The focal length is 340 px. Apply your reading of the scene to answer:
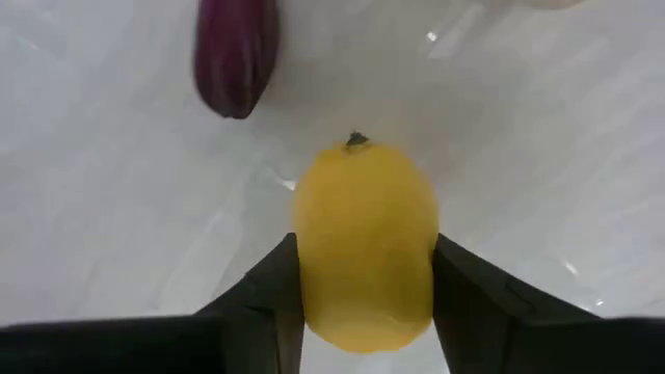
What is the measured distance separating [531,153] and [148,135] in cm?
15.0

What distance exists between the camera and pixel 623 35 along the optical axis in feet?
0.35

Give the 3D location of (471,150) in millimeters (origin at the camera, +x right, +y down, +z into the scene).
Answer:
(52, -15, 127)

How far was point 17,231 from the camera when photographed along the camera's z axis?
0.17 metres

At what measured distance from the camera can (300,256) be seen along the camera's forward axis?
9.1 centimetres

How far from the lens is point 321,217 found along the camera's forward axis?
89mm

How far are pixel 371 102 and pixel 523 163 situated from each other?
63 mm

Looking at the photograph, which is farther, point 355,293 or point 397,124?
point 397,124

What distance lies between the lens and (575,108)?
117 millimetres

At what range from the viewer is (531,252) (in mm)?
148

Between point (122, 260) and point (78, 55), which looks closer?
point (78, 55)

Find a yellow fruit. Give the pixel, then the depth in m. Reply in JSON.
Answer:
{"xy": [364, 255], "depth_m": 0.086}

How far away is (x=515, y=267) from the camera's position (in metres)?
0.15

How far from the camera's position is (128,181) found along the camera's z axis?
0.479 ft

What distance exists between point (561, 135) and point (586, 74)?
0.071ft

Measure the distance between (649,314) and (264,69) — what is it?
20.6 centimetres

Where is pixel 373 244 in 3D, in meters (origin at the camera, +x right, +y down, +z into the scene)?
(0.010, 0.014, 0.086)

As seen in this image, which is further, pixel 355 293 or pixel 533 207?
pixel 533 207
